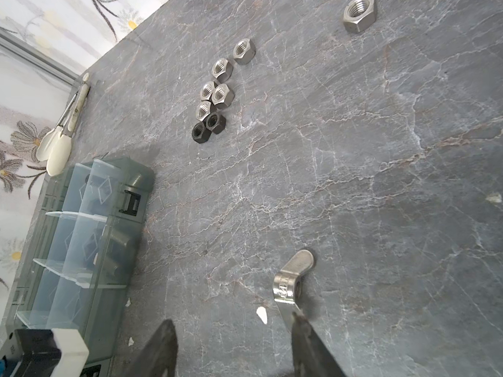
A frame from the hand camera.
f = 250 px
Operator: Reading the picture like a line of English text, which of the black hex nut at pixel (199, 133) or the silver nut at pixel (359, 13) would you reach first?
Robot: The black hex nut
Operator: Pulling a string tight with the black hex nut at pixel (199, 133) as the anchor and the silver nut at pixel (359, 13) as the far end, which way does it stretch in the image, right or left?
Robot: Right
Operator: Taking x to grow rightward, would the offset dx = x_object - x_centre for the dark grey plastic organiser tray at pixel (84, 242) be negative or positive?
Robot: Negative
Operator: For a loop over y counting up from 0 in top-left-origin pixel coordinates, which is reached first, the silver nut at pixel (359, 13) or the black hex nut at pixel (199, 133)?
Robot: The silver nut
